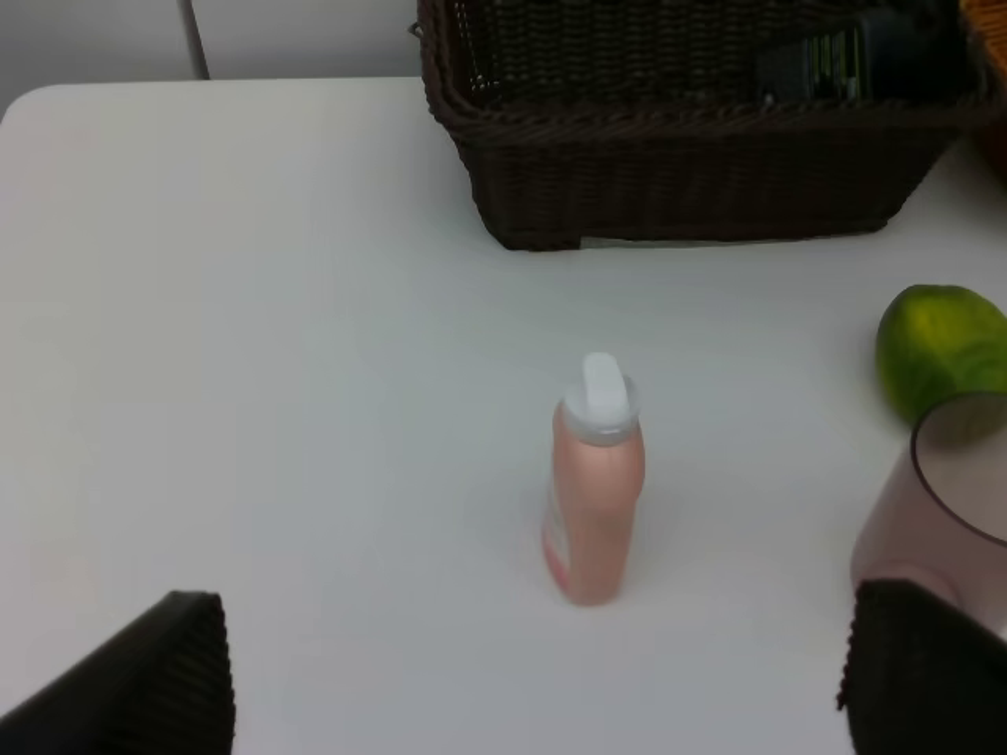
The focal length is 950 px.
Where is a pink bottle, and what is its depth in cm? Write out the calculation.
Location: (598, 499)
Endpoints: (552, 475), (643, 484)
Span in pixels = √((643 − 552)² + (484 − 475)²) = 91 px
Real span ≈ 3.5 cm
Depth = focal length × real span ÷ span in pixels = 950 × 3.5 ÷ 91 = 36.5 cm
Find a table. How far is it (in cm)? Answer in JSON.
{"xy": [313, 394], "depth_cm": 47.0}
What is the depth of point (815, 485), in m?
0.445
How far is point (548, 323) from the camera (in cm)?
50.5
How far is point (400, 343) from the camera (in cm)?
49.3
